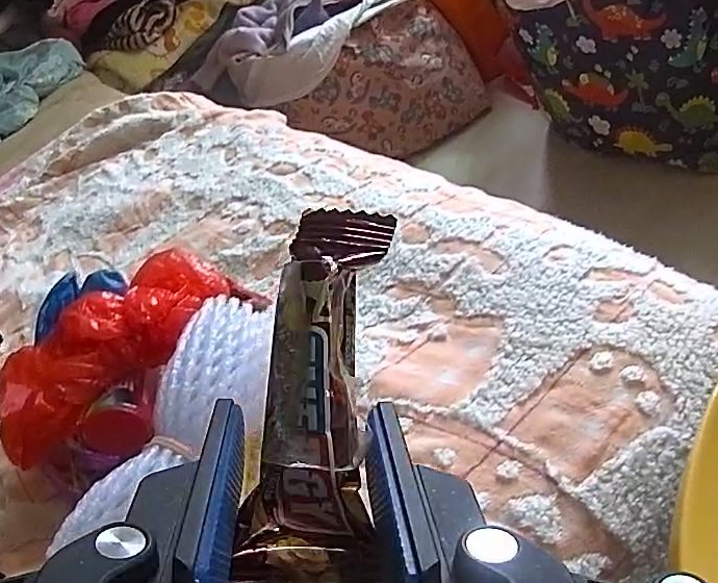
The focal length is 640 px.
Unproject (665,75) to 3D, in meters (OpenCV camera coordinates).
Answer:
(0.529, -0.358, 0.954)

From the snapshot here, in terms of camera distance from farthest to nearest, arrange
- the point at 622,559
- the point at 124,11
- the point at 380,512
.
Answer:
the point at 124,11 > the point at 622,559 > the point at 380,512

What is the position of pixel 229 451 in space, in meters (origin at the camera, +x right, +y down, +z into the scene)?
(-0.022, 0.027, 0.104)

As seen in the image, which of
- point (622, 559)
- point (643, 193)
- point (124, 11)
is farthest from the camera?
point (124, 11)

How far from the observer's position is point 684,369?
0.866ft

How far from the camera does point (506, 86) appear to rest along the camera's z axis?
5.084 ft

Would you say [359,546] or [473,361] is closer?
[359,546]

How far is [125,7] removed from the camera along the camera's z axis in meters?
1.521

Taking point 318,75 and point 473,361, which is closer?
point 473,361

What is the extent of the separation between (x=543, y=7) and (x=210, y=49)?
0.887 meters

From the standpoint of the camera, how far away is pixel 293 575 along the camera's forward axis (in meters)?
0.102

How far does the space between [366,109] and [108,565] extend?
1.375 metres

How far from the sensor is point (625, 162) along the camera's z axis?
3.876ft

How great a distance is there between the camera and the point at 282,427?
110 millimetres

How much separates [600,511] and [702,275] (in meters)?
0.836

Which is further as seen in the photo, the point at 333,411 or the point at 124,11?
the point at 124,11

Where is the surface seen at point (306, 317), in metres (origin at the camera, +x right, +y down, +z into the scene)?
(-0.010, 0.005, 0.120)

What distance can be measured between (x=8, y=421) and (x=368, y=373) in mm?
184

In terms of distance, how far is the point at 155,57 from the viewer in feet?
5.045

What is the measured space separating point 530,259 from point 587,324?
5.7 centimetres

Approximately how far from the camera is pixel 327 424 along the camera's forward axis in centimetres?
11.0

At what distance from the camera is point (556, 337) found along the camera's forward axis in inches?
11.58

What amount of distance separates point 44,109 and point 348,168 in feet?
3.365
